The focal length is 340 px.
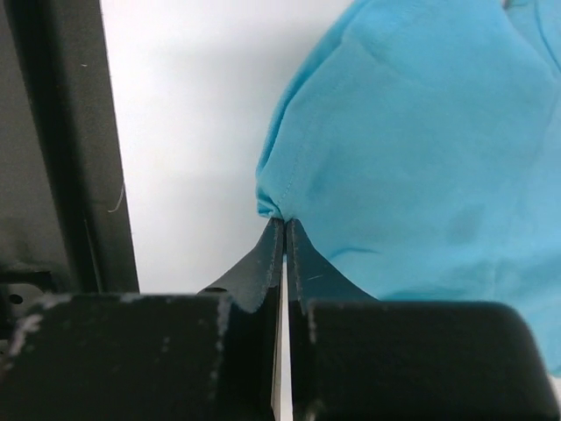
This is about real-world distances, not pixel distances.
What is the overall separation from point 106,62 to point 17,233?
92mm

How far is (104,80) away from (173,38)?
0.034 m

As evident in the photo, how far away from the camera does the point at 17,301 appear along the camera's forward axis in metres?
0.166

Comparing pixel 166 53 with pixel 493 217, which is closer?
pixel 166 53

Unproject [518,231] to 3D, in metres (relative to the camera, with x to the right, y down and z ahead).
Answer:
(0.127, 0.019, 0.192)

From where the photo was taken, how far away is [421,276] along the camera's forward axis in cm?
19.2

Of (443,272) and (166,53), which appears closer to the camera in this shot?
(166,53)

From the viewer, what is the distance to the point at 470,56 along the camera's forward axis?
0.517 feet

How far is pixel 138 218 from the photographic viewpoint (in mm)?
167

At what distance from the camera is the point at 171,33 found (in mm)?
141

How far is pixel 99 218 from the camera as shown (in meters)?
0.170

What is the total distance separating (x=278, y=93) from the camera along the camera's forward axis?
152 millimetres

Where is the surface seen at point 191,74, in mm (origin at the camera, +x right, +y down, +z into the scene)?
(-41, -52, 147)

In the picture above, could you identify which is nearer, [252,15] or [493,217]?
[252,15]

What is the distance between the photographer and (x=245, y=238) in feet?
0.575

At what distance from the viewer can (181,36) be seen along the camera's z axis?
0.465 ft

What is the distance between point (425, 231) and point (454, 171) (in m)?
0.035

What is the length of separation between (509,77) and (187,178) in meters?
0.157

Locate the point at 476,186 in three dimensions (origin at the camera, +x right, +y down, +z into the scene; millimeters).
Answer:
(98, -6, 182)

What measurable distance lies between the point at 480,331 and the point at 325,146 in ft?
0.441

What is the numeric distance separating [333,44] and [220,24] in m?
0.048
